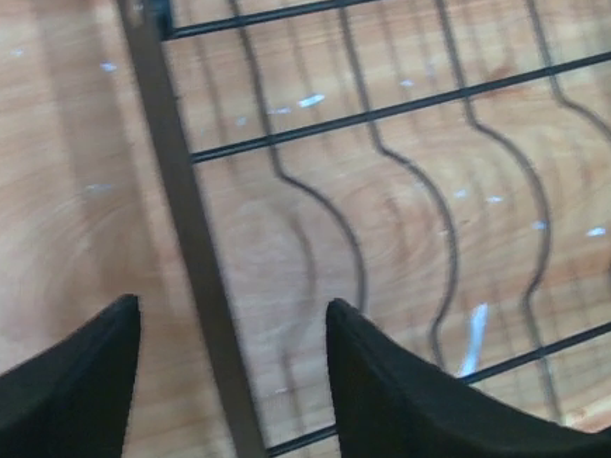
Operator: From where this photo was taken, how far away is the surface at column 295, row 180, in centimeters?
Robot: 21.2
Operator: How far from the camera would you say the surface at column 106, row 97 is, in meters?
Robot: 0.192
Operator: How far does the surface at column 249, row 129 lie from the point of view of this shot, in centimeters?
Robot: 20.7
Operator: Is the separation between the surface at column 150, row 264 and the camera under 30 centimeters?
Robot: yes
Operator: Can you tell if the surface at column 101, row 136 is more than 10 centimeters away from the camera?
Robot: yes
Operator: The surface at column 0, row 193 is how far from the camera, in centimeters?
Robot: 17.9
